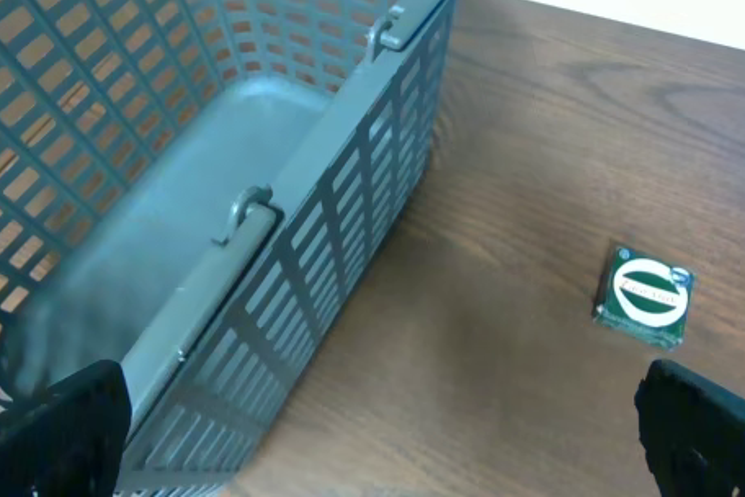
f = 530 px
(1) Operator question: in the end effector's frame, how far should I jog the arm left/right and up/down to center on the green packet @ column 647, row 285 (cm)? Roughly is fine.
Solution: Right by 21 cm; down by 17 cm
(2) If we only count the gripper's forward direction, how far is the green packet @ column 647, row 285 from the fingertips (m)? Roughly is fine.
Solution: About 0.28 m
